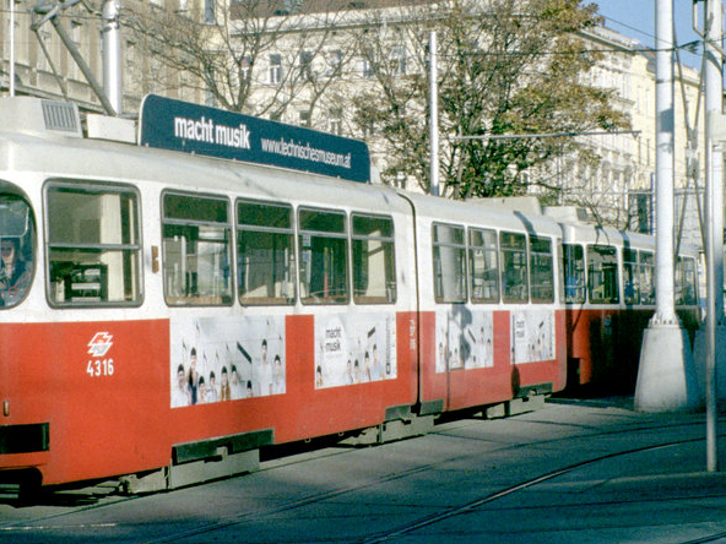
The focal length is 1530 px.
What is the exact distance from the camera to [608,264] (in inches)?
1037

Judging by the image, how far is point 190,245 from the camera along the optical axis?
41.8ft

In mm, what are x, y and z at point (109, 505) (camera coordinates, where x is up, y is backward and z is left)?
(-1858, -12242, 2017)

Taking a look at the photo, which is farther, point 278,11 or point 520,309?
point 278,11

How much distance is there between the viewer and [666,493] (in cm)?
1290

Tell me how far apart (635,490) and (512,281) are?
27.3 ft

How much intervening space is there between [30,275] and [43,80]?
36.0 meters

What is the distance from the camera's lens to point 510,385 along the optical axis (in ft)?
70.0

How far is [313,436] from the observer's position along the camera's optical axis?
15.1 m

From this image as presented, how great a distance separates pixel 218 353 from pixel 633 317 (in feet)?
52.1

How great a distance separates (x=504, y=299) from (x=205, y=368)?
864cm

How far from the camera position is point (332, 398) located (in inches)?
611

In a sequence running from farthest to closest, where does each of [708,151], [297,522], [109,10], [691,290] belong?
[691,290]
[109,10]
[708,151]
[297,522]

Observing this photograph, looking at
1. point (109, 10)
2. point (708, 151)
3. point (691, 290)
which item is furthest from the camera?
point (691, 290)

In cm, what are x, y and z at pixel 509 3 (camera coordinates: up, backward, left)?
(687, -3912, -374)

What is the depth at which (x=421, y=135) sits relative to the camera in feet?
133

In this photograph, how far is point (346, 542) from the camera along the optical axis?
10.4m

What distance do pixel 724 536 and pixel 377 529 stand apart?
2.35 meters

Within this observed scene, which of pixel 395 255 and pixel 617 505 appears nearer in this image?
pixel 617 505

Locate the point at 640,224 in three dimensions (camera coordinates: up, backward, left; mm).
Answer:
(1526, -49582, -8838)

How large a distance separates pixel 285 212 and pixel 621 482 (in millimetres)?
3877

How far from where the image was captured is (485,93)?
3926cm

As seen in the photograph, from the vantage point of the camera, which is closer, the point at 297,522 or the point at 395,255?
the point at 297,522
